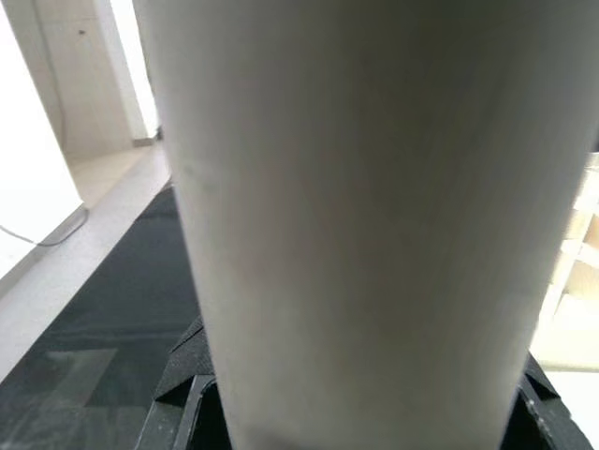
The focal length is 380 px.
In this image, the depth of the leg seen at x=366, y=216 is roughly 4 centimetres.
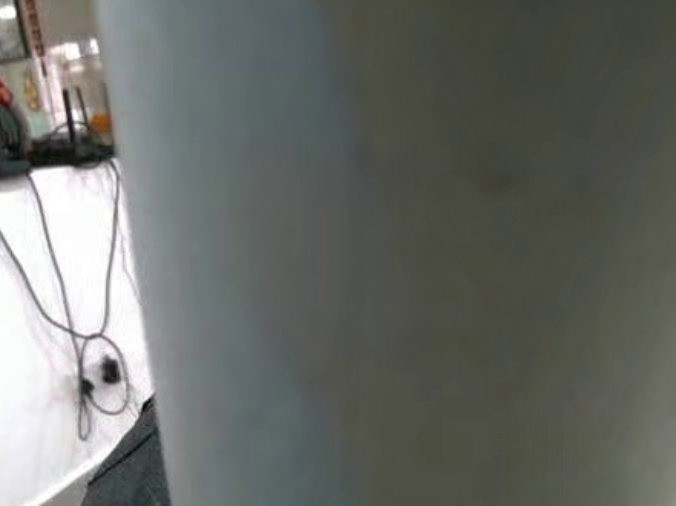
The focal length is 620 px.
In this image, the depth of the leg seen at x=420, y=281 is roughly 4 centimetres.
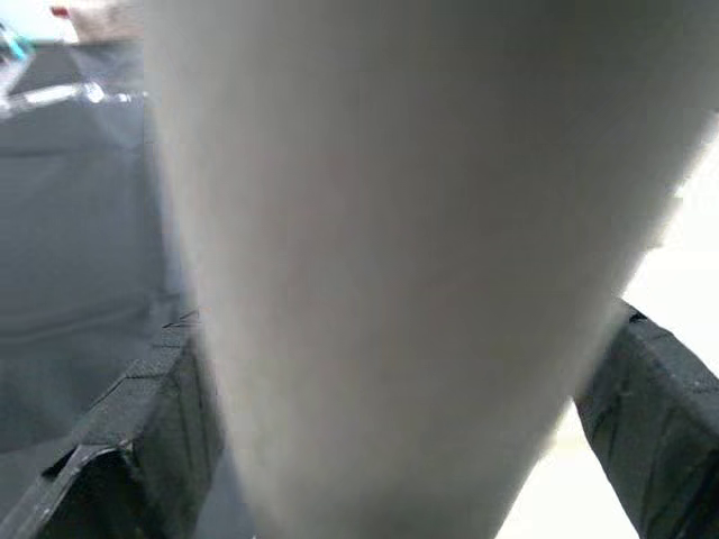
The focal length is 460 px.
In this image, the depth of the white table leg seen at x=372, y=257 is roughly 4 centimetres.
